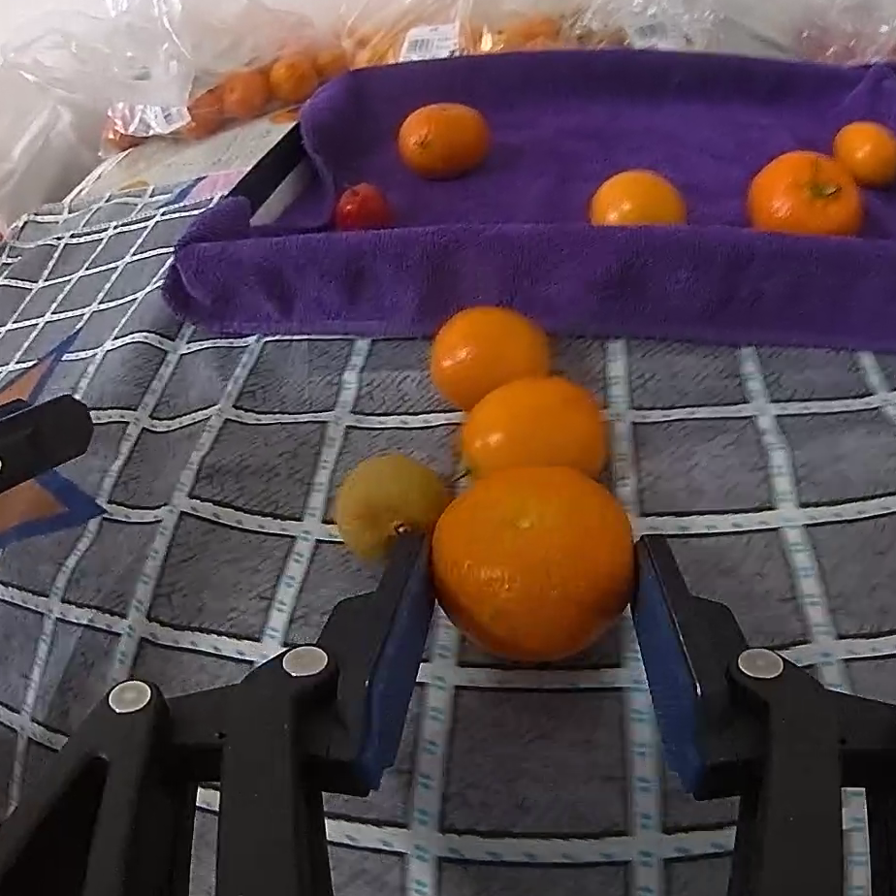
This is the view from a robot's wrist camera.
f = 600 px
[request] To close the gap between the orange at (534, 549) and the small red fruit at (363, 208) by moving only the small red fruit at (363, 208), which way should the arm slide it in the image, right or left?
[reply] right
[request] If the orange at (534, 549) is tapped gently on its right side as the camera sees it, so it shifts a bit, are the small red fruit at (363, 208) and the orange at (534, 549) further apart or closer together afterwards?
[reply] closer together
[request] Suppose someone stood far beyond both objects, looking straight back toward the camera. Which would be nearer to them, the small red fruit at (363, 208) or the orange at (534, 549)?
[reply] the small red fruit
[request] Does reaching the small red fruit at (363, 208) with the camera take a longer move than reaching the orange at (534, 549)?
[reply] yes
